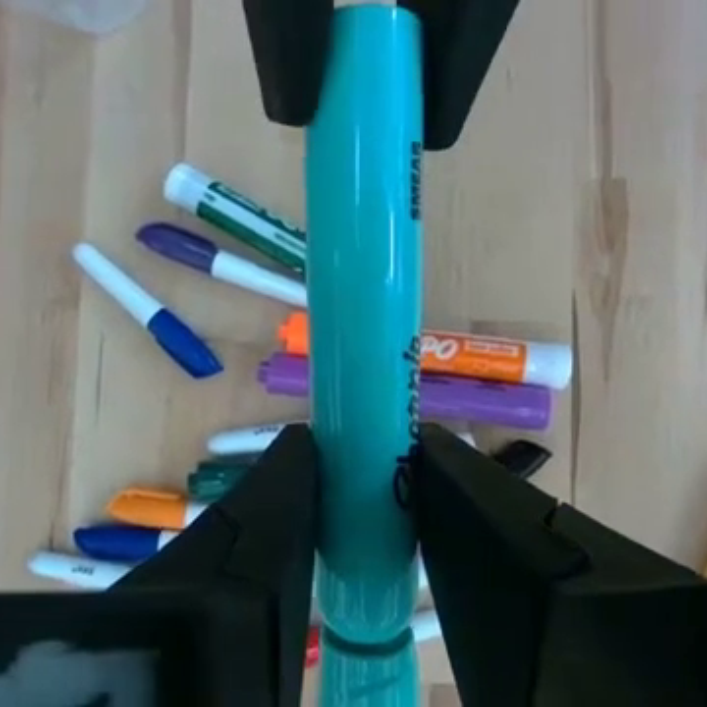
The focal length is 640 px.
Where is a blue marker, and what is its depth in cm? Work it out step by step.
Pixel: (364, 138)
Edges: (311, 354), (417, 354)
Size in the image = 417 - 311 = 106 px
Real size ~ 1.6 cm
Distance = focal length * real size / size in the image = 640 * 1.6 / 106 = 9.7 cm
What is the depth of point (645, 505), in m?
0.27
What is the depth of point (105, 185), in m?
0.30
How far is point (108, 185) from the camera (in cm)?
29.7
